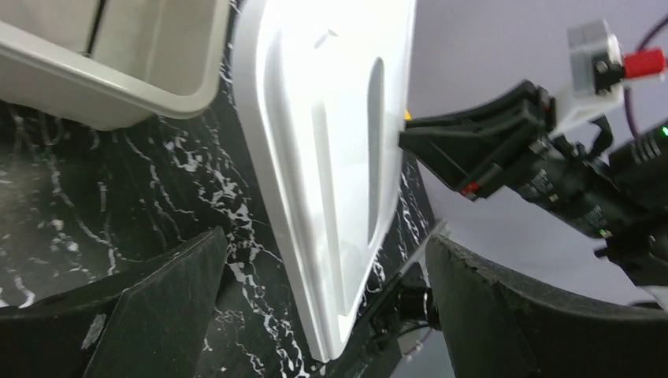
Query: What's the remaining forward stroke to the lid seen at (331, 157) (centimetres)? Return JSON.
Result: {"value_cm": 3.8}
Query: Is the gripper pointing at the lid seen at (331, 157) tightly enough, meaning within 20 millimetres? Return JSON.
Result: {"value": true}
